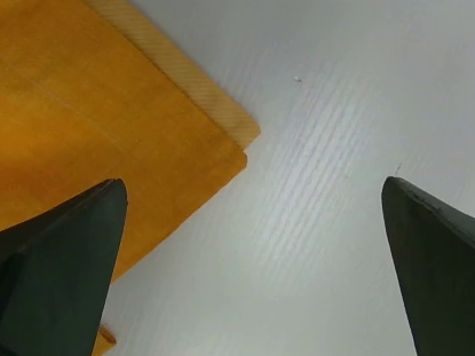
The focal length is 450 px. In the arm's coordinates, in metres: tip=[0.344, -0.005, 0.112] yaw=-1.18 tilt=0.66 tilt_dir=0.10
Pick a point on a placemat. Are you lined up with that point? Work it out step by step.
Placemat: pixel (16, 96)
Going straight down, the gripper lands at: (216, 126)
Error right in the image ≈ -0.094 m
Error up in the image ≈ 0.020 m
Image right, in the arm's axes = (cos(yaw), sin(yaw)) = (cos(-1.18), sin(-1.18)) = (0.381, -0.925)
Image up, in the arm's axes = (-sin(yaw), cos(yaw)) = (0.925, 0.381)
Move = error right × image right + error up × image up = -0.094 × (0.381, -0.925) + 0.020 × (0.925, 0.381) = (-0.017, 0.095) m
Target = tip + move = (0.344, -0.005) + (-0.017, 0.095) = (0.327, 0.090) m
Distance to move = √((-0.017)² + 0.095²) = 0.097 m
Lined up (within 0.02 m)? 0.097 ≥ 0.02, so no
